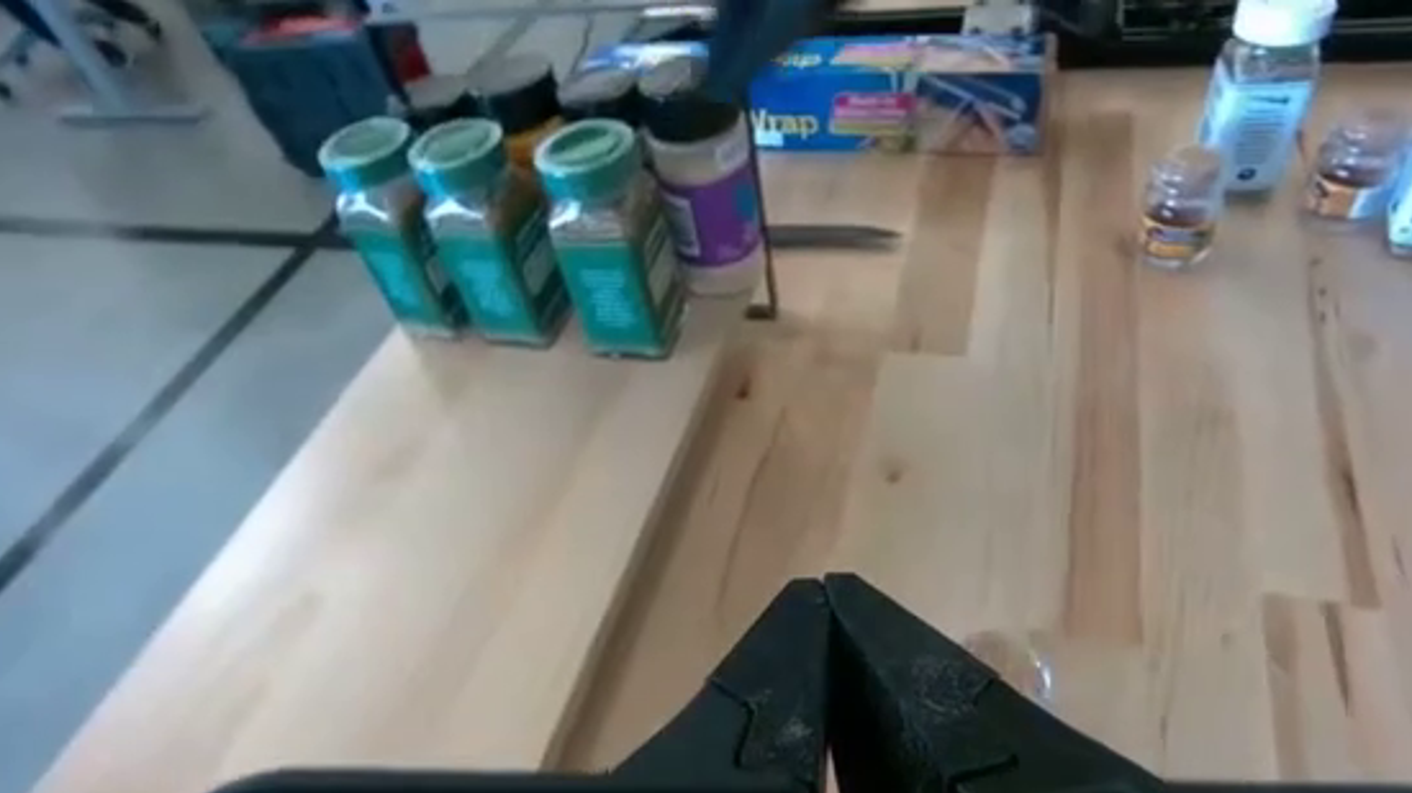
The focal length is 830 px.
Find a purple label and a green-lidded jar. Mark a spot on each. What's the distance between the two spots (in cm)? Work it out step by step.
Purple label: at (712, 209), depth ≈ 40.0 cm
Green-lidded jar: at (483, 206), depth ≈ 37.6 cm
Difference in the image plane ≈ 10.3 cm
Depth difference = 40.0 - 37.6 = 2.4 cm
Total distance = √(difference in the image plane² + depth difference²) = √(10.3² + 2.4²) = 10.6 cm
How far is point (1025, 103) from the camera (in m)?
0.53
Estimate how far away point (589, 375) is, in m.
0.42
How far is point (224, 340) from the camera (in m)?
2.01
